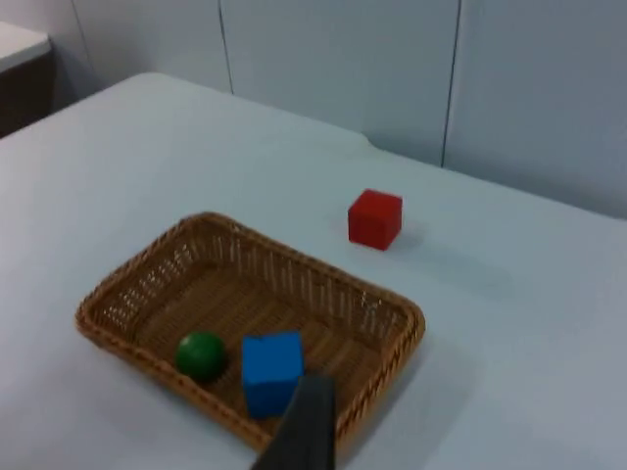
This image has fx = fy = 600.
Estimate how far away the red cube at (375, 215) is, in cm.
70.9
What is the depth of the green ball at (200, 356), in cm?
52.8
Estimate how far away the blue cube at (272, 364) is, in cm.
49.6
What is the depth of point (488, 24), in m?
0.72
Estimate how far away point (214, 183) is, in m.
0.82
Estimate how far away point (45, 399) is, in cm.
55.2
